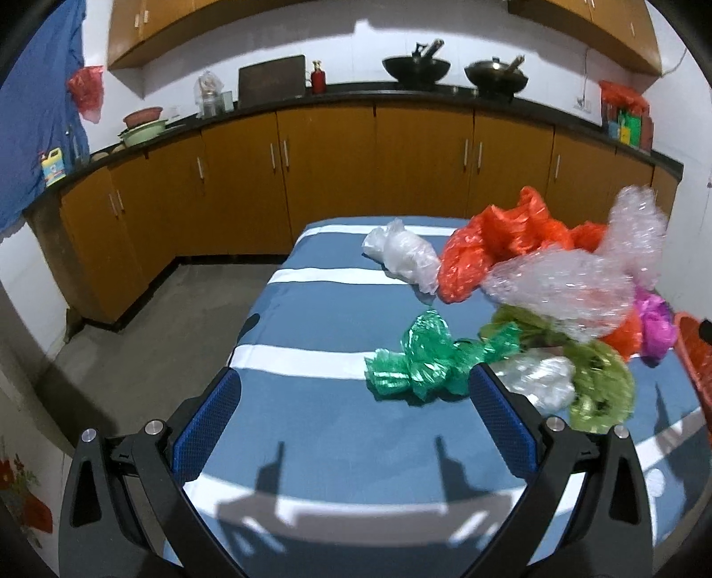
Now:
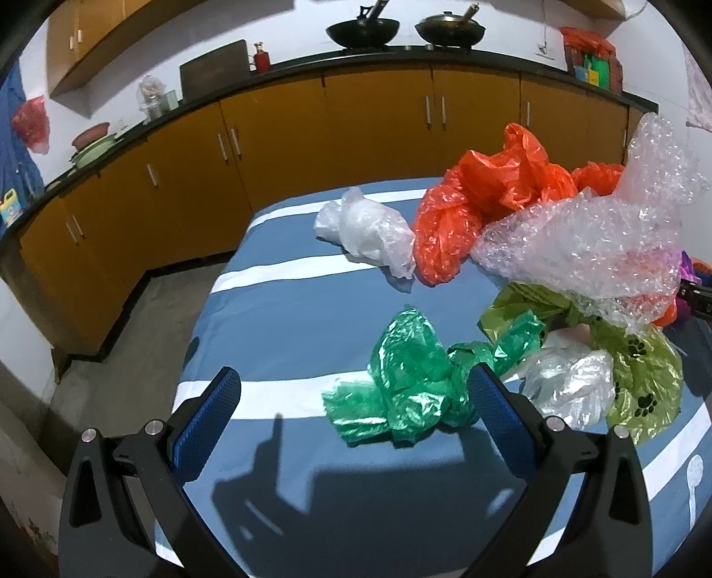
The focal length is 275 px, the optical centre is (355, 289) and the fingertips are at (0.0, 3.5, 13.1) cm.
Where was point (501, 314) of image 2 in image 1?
[495, 327]
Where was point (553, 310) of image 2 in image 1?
[535, 329]
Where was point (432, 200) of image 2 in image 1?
[457, 239]
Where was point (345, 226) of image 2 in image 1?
[388, 248]
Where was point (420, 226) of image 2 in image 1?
[446, 258]
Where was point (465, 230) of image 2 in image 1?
[479, 265]
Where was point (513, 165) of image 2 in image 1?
[521, 219]
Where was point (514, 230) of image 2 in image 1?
[515, 269]
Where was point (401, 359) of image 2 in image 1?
[422, 341]
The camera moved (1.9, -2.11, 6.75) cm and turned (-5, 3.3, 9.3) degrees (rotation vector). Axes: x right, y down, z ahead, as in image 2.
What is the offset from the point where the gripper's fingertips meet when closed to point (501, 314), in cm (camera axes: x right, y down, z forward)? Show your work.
In image 1: (495, 327)
Lens distortion: noticeable, but triangulation still works here
Corrected for the turn = (495, 327) rotated by (5, -3.3, -9.3) degrees = (477, 281)
Parallax in y = 281 − 314 = -33 px
Pixels from centre = 281 − 289 = -8 px
Depth = (focal length × move down − pixels from centre × move ahead) / parallax = (275 × (-2.11) − (-8) × 6.75) / (-33) = (-580.25 − (-54)) / (-33) = -526.25 / (-33) = 15.9 cm
Right of the camera ≈ 9.4 cm
Down from the camera ≈ 1.6 cm
Offset = (right, down, depth) − fingertips = (9.4, 1.6, 15.9) − (0.0, 3.5, 13.1) = (9.4, -1.9, 2.8) cm
If I closed now, would that point be between the fingertips? no
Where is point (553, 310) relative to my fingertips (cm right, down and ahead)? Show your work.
In image 1: (535, 329)
Lens distortion: noticeable, but triangulation still works here
Corrected for the turn = (535, 329) rotated by (5, -3.3, -9.3) degrees = (515, 277)
Parallax in x = 515 − 553 = -38 px
Pixels from centre = 515 − 355 = 160 px
Depth = (focal length × move right − pixels from centre × move ahead) / parallax = (275 × 1.9 − 160 × 6.75) / (-38) = (522.5 − 1080) / (-38) = -557.5 / (-38) = 14.7 cm
Right of the camera ≈ 13.1 cm
Down from the camera ≈ 1.4 cm
Offset = (right, down, depth) − fingertips = (13.1, 1.4, 14.7) − (0.0, 3.5, 13.1) = (13.1, -2.1, 1.6) cm
If I closed now, would that point be between the fingertips? no
